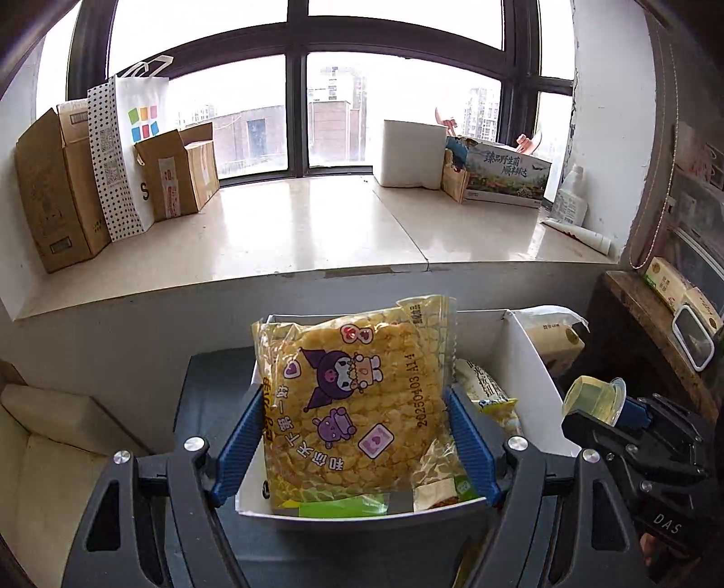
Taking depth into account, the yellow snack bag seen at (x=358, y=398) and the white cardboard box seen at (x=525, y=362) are 25.4 centimetres apart.
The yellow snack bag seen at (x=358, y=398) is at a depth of 10.7 centimetres.
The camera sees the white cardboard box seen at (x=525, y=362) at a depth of 27.2 centimetres.
